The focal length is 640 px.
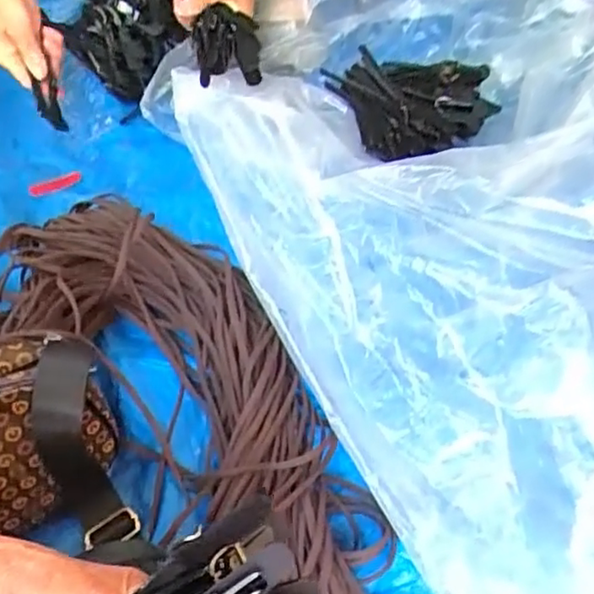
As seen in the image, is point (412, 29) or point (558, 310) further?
point (412, 29)

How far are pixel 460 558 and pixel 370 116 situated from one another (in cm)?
45.3

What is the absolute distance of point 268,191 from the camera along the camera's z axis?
2.046 ft

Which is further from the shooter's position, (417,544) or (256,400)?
(256,400)

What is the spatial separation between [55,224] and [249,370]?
22.9cm

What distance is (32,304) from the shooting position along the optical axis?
1.720ft

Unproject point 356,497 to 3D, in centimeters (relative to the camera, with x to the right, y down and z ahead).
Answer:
(4.5, 15.3, 48.4)

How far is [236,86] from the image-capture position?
2.103 ft

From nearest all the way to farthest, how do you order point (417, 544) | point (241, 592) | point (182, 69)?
point (241, 592)
point (417, 544)
point (182, 69)

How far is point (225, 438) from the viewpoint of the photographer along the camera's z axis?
0.50 m

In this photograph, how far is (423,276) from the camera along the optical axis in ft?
1.71

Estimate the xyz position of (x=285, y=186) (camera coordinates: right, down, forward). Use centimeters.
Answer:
(-1.1, -10.7, 61.0)

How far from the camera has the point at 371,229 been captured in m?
0.56

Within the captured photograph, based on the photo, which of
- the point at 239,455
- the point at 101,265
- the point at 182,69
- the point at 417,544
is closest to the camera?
the point at 417,544

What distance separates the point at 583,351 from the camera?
0.45 metres

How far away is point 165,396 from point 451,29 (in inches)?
20.65

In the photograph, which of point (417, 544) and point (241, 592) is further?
point (417, 544)

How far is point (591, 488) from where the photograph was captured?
0.41 m

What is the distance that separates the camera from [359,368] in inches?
20.13

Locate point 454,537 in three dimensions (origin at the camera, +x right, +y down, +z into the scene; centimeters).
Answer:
(11.0, 16.7, 44.2)

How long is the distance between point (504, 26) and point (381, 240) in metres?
0.33

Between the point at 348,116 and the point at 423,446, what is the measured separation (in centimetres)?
40.4

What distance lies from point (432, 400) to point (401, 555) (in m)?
0.11
